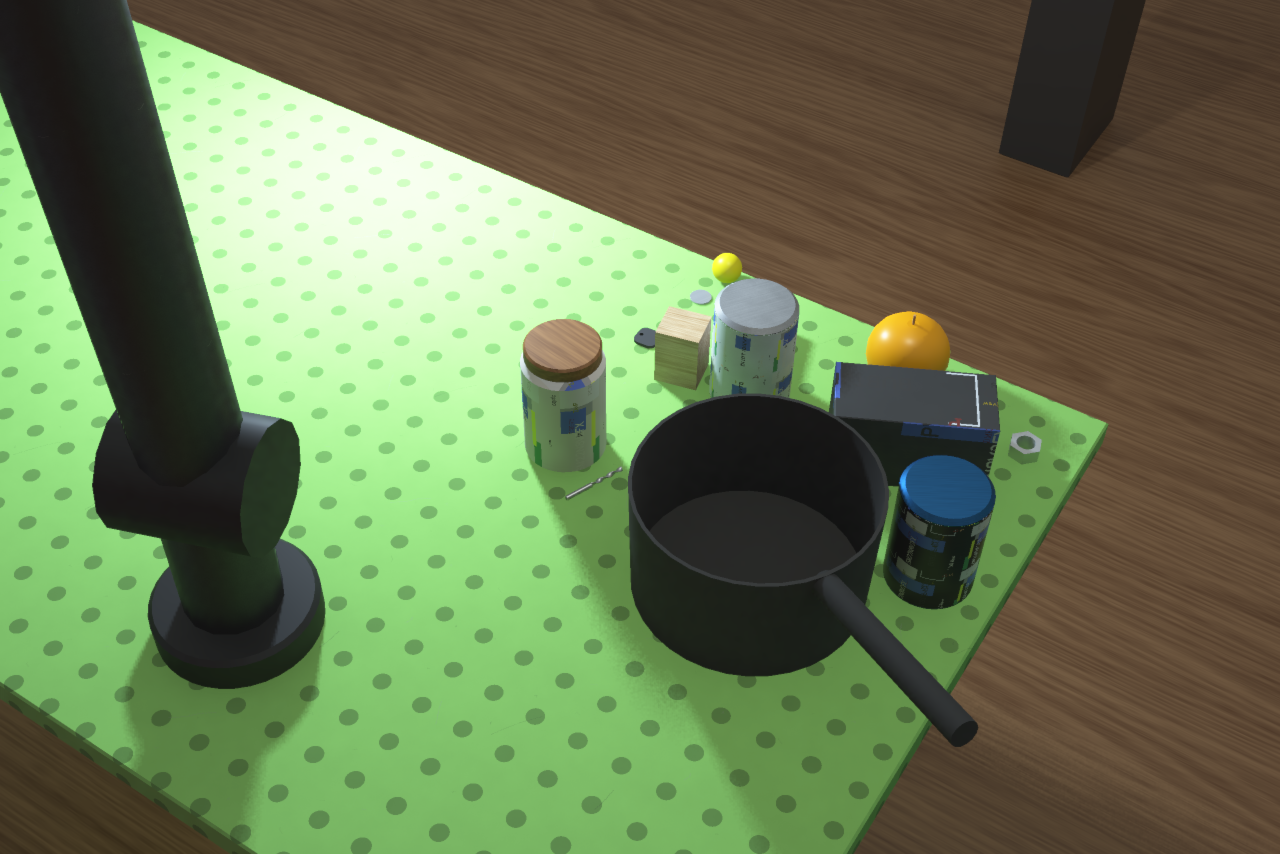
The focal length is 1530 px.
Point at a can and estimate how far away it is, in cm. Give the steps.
Position in the image: (753, 339)
Edge pixels: (712, 336), (795, 342)
Span in pixels = sqrt((795 - 712)**2 + (342 - 336)**2) = 83 px
Real span ~ 7.2 cm
Depth = focal length * real span / span in pixels = 1530 * 7.2 / 83 = 132.7 cm
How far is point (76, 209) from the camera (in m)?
0.87
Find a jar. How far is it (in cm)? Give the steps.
Position in the image: (564, 395)
Edge pixels: (563, 319), (563, 471)
Span in pixels = 471 - 319 = 152 px
Real span ~ 13.4 cm
Depth = focal length * real span / span in pixels = 1530 * 13.4 / 152 = 134.9 cm
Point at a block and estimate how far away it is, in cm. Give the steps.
Position in the image: (682, 348)
Edge pixels: (673, 384), (690, 311)
Span in pixels = sqrt((690 - 673)**2 + (384 - 311)**2) = 75 px
Real span ~ 7.0 cm
Depth = focal length * real span / span in pixels = 1530 * 7.0 / 75 = 142.8 cm
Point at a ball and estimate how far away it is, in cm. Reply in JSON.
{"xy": [727, 268], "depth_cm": 149.7}
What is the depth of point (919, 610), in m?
1.24
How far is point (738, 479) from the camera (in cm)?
130.9
